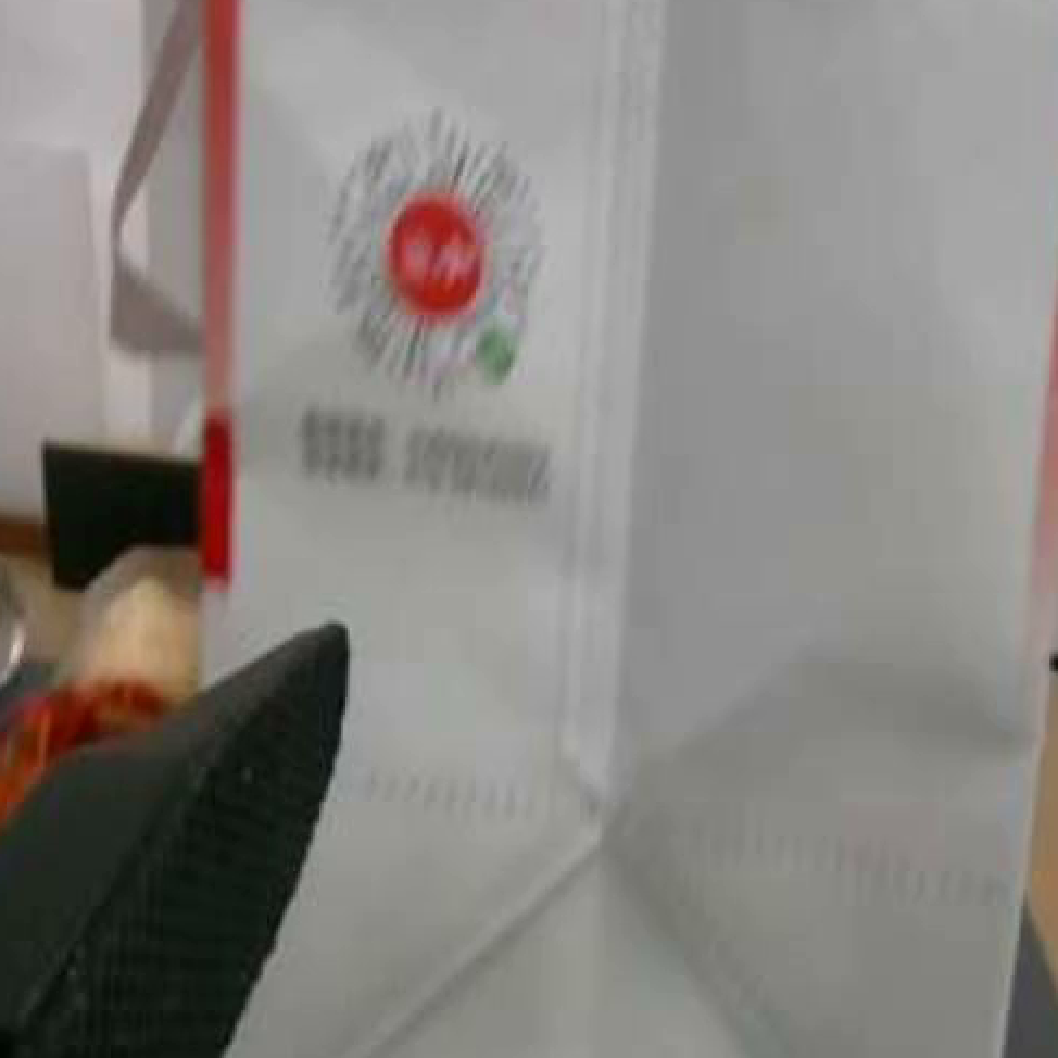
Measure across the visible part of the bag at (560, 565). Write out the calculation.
True size ≈ 17.6 cm
Edge pixels: (238, 555), (1035, 580)
Size in the image = √((1035 - 238)² + (580 - 555)²) = 797 px
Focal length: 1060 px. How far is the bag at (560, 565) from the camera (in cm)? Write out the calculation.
Distance = focal length × true size / size in the image = 1060 × 17.6 / 797 = 23.4 cm
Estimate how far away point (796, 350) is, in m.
0.221
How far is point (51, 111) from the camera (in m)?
0.788
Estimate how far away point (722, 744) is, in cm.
23.7
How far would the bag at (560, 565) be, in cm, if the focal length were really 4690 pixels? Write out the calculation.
Distance = focal length × true size / size in the image = 4690 × 17.6 / 797 = 103.6 cm
